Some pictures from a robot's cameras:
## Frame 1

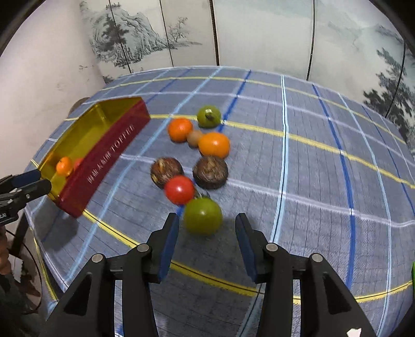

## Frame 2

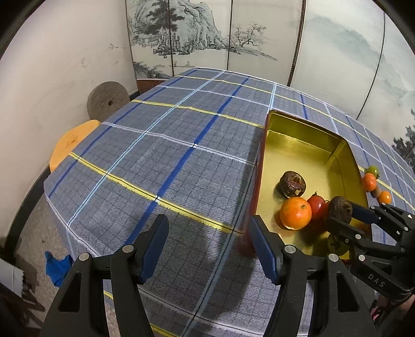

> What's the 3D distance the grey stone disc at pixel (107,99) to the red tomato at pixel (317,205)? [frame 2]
~64.1 inches
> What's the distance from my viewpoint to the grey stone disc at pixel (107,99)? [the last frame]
~45.1 inches
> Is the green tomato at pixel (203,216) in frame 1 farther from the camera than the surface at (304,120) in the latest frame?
nope
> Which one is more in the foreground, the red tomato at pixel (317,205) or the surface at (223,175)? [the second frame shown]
the red tomato at pixel (317,205)
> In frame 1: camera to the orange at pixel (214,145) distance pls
~7.4 inches
